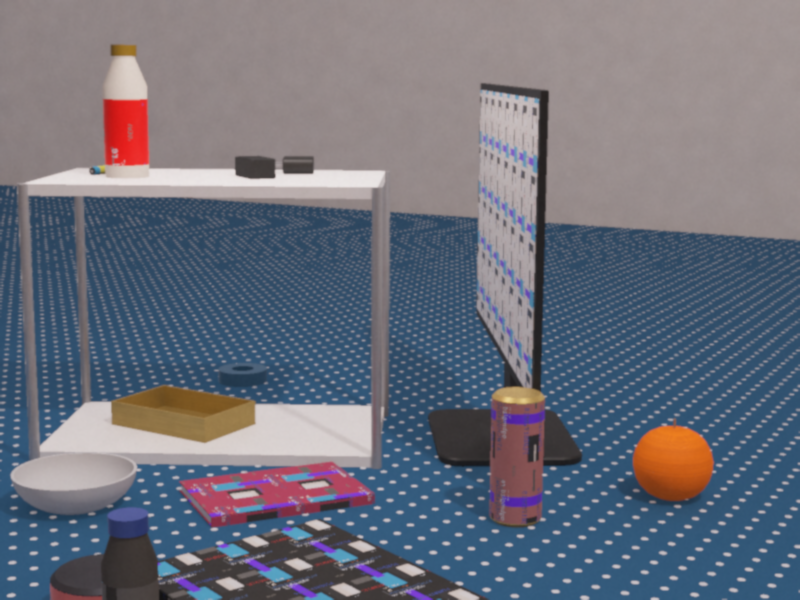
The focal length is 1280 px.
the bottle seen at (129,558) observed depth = 3.1 feet.
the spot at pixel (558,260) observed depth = 10.1 feet.
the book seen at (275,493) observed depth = 4.4 feet.
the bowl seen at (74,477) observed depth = 4.5 feet.
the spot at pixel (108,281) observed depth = 8.9 feet.
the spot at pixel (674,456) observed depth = 4.4 feet.
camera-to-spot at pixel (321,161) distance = 13.7 feet.
